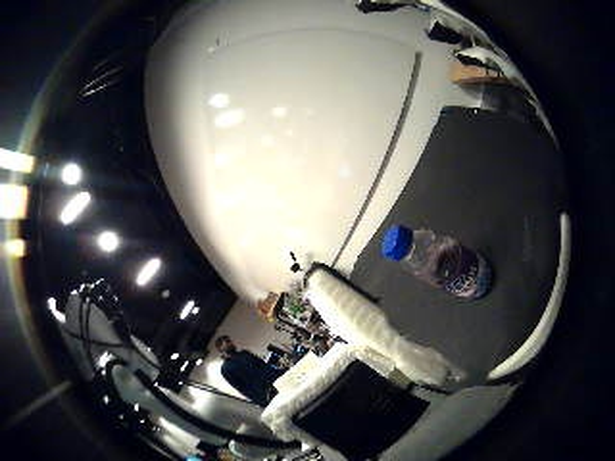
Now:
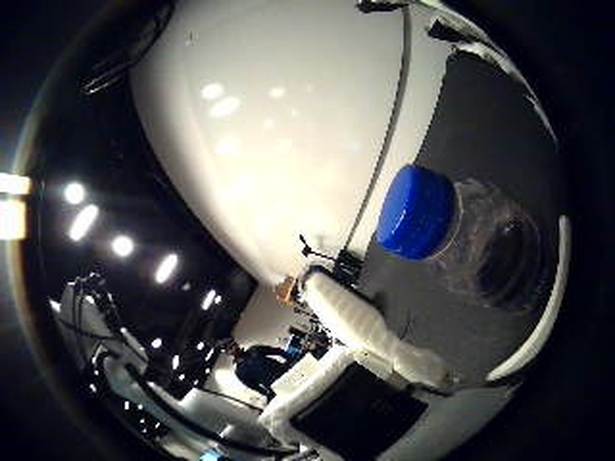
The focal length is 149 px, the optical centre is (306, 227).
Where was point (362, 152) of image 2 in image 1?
[355, 183]
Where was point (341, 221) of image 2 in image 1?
[328, 243]
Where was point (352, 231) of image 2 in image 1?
[339, 253]
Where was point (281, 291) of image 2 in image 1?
[264, 306]
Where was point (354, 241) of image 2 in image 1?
[340, 261]
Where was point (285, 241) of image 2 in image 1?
[271, 257]
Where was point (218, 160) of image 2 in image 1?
[219, 172]
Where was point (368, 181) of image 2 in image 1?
[357, 208]
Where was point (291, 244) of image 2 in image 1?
[277, 260]
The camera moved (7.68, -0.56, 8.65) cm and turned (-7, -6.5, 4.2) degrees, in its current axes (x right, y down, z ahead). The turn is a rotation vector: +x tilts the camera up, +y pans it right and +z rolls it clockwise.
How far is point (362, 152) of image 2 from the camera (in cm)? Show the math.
Match in image 1: (355, 183)
Lens distortion: too large to triangulate
Depth: about 65.1 cm
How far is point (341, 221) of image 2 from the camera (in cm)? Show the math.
Match in image 1: (328, 243)
Lens distortion: small
Corrected for the turn = (328, 243) rotated by (7, 6.5, -4.2) degrees = (346, 223)
Shift in x = 346 - 341 = 5 px, too small to triangulate
Depth: about 110.6 cm
